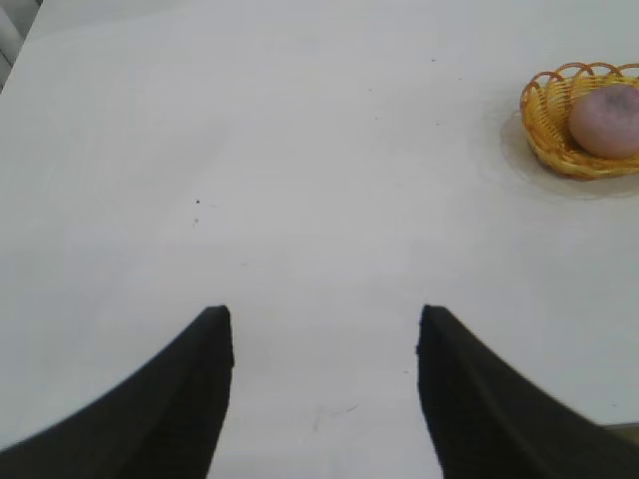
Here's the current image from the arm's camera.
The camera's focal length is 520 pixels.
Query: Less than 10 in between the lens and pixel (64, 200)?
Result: no
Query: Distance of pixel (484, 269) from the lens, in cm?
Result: Roughly 39.4 cm.
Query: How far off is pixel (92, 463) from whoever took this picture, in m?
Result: Approximately 0.062 m.
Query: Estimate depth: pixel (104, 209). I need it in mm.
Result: Somewhere near 420 mm.
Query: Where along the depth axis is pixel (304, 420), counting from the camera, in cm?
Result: Depth: 32.9 cm.
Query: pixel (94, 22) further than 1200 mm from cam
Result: no
